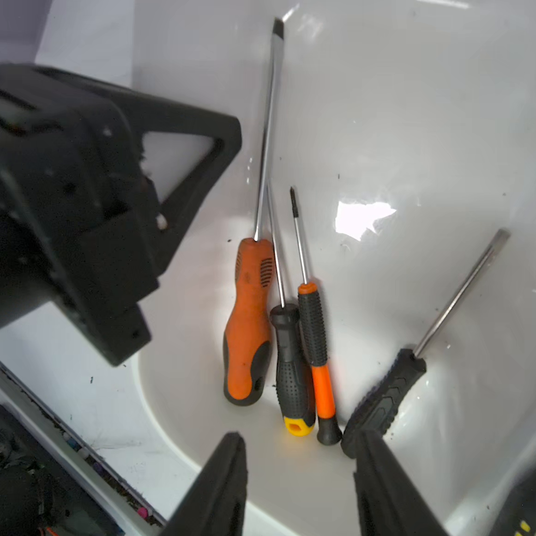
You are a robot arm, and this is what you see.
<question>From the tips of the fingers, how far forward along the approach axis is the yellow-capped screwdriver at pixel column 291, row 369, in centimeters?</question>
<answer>Roughly 8.0 centimeters.</answer>
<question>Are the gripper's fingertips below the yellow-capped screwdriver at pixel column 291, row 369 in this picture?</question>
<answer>Yes.</answer>
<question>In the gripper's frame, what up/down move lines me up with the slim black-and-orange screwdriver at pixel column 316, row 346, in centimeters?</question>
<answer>Down by 3.1 centimeters.</answer>
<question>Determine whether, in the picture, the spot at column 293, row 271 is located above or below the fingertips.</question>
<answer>Above.</answer>
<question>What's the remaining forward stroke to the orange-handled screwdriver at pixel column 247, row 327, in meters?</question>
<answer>Roughly 0.090 meters.</answer>
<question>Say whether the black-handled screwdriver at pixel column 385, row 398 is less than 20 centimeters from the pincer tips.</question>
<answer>Yes.</answer>
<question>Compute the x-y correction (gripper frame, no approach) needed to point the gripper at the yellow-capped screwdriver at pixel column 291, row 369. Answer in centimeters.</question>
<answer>Left by 0.5 centimeters, then down by 4.4 centimeters.</answer>
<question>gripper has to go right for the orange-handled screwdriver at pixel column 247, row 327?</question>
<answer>No.</answer>
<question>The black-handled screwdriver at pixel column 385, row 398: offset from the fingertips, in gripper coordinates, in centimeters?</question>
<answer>Right by 4.8 centimeters, then down by 5.0 centimeters, then forward by 6.5 centimeters.</answer>
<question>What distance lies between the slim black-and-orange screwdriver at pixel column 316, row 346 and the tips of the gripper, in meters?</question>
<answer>Roughly 0.091 meters.</answer>
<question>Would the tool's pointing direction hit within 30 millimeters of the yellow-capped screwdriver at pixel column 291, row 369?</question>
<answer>No.</answer>
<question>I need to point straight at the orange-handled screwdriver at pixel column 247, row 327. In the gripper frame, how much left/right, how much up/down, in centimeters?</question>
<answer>Left by 3.1 centimeters, then down by 2.2 centimeters.</answer>
